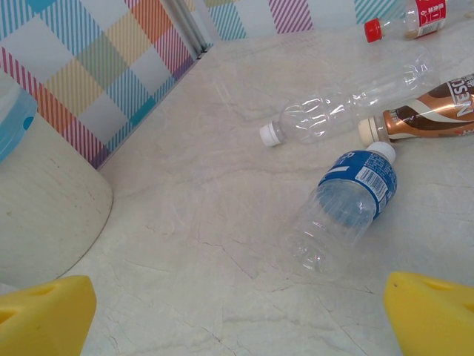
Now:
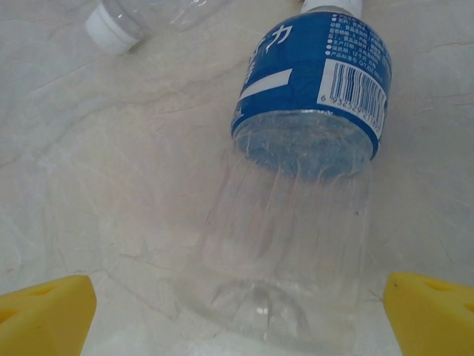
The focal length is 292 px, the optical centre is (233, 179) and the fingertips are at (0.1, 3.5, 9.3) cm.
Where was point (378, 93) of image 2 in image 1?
[383, 185]
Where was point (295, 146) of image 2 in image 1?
[342, 189]
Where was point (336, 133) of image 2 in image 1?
[359, 190]
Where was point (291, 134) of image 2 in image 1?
[341, 185]
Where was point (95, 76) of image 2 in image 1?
[249, 153]
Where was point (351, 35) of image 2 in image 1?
[377, 161]
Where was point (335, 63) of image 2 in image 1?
[366, 168]
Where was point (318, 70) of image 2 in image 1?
[359, 169]
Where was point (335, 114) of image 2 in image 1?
[360, 184]
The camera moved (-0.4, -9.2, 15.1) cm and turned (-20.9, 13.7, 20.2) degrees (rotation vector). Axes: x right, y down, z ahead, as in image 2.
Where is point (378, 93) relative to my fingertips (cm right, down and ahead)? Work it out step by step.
Match in image 1: (383, 185)
Lens distortion: small
Corrected for the turn = (383, 185) rotated by (20.9, -13.7, -20.2) degrees = (287, 39)
Disparity in x = 287 - 378 = -91 px
Pixels from centre = 287 - 233 = 54 px
Depth = (focal length * move right - pixels from centre * move ahead) / disparity = (292 * (-0.4) - 54 * 15.1) / (-91) = (-116.8 - 815.4) / (-91) = -932.2 / (-91) = 10.2 cm
Right of the camera = (x - centre x) * depth / focal length = (378 - 233) * 10.2 / 292 = 5.1 cm
Down from the camera = (y - centre y) * depth / focal length = (93 - 179) * 10.2 / 292 = -3.0 cm
From the fingertips = (right, down, depth) - fingertips = (5.1, -3.0, 10.2) - (0.1, 3.5, 9.3) = (5.0, -6.5, 0.9) cm
Between the fingers? no
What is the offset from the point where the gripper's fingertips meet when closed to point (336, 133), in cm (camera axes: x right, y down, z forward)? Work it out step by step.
Match in image 1: (359, 190)
Lens distortion: small
Corrected for the turn = (359, 190) rotated by (20.9, -13.7, -20.2) degrees = (267, 51)
Disparity in y = 51 - 133 = -82 px
Pixels from centre = 51 - 179 = -128 px
Depth = (focal length * move down - pixels from centre * move ahead) / disparity = (292 * (-9.2) - (-128) * 15.1) / (-82) = (-2686.4 - (-1932.8)) / (-82) = -753.6 / (-82) = 9.2 cm
Right of the camera = (x - centre x) * depth / focal length = (336 - 233) * 9.2 / 292 = 3.2 cm
Down from the camera = (y - centre y) * depth / focal length = (133 - 179) * 9.2 / 292 = -1.4 cm
From the fingertips = (right, down, depth) - fingertips = (3.2, -1.4, 9.2) - (0.1, 3.5, 9.3) = (3.1, -4.9, -0.1) cm
Between the fingers? no
